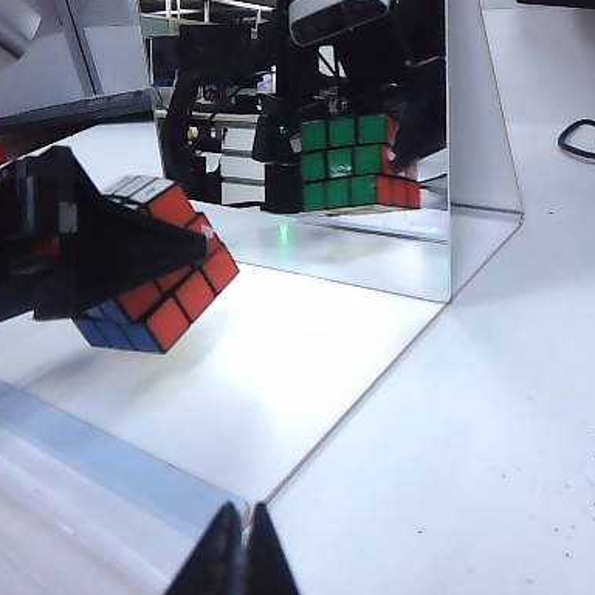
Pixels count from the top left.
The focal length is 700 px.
(1) How far is the cube near 157,282 from my fingertips? No need to be exact.
Solution: The gap is 21 centimetres.
